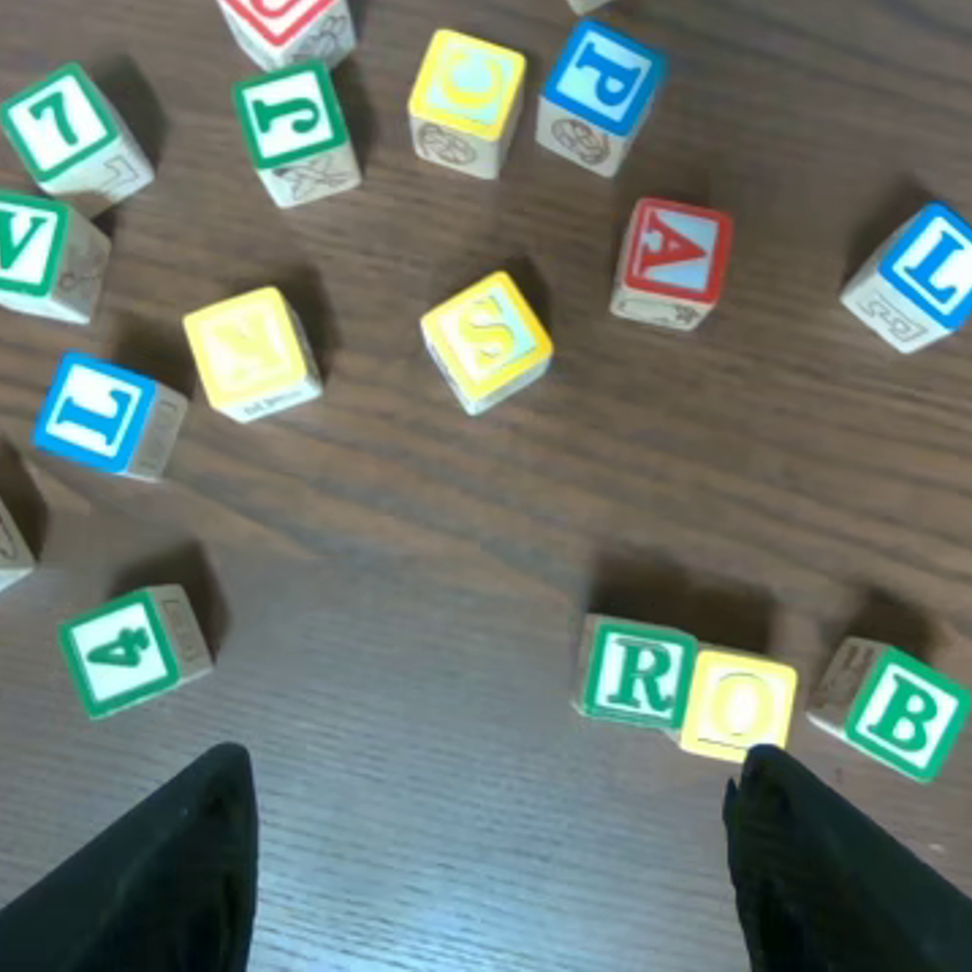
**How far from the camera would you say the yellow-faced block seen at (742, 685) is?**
~25.4 centimetres.

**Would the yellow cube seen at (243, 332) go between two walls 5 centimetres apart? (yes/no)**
Yes.

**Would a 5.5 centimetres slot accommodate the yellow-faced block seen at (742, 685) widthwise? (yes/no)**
Yes.

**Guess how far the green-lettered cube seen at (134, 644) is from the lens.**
~25.5 centimetres.

